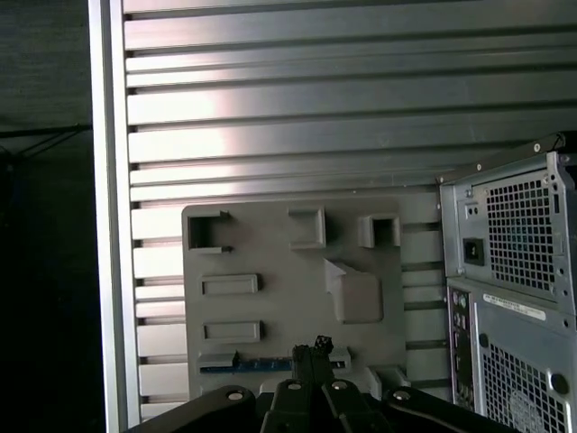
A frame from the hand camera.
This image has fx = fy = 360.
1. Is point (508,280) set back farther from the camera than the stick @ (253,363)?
Nope.
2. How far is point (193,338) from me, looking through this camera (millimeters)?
355
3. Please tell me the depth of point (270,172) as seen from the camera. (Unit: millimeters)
367
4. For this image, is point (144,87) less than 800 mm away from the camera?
Yep.
